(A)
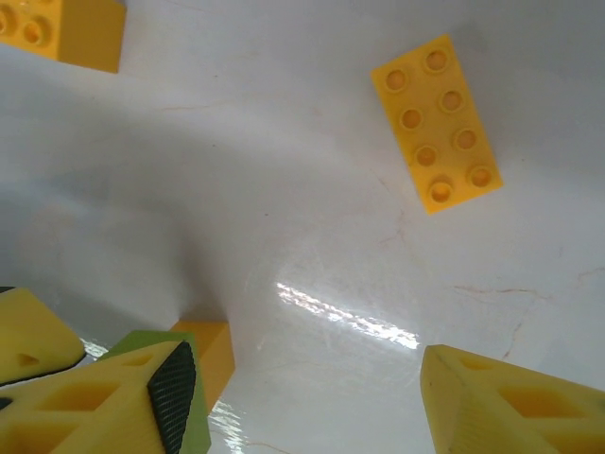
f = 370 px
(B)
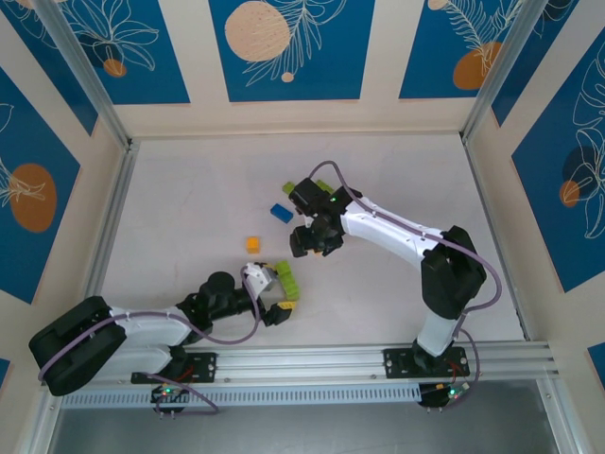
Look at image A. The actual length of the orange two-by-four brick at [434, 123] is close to 6 cm.
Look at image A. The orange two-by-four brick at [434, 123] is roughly 3 cm across.
